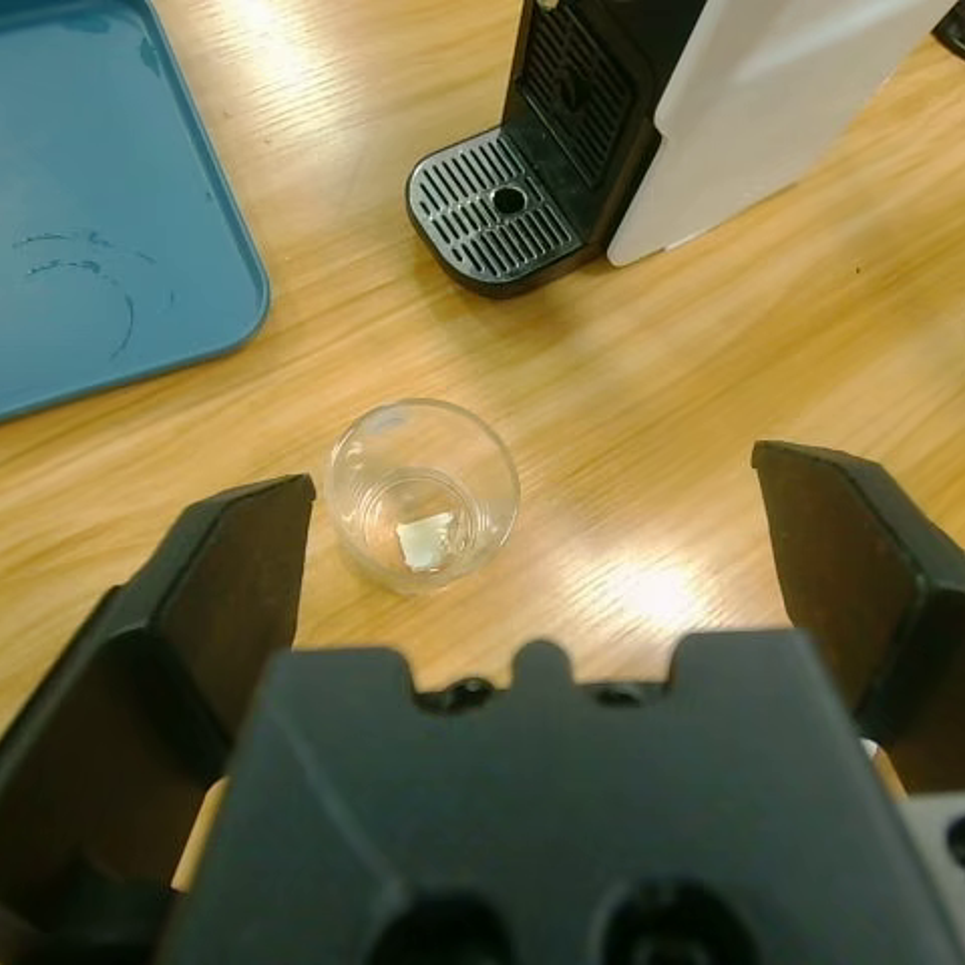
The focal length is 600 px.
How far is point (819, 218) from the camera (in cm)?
40.4
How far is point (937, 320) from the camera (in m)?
0.41
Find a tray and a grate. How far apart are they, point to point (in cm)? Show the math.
Tray: at (61, 252), depth ≈ 29.0 cm
Grate: at (485, 212), depth ≈ 32.1 cm
Gap across the image ≈ 20.9 cm
Depth gap = 32.1 - 29.0 = 3.1 cm
Distance = sqrt(gap across the image^2 + depth gap^2) = sqrt(20.9^2 + 3.1^2) = 21.1 cm
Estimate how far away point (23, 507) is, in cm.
26.5
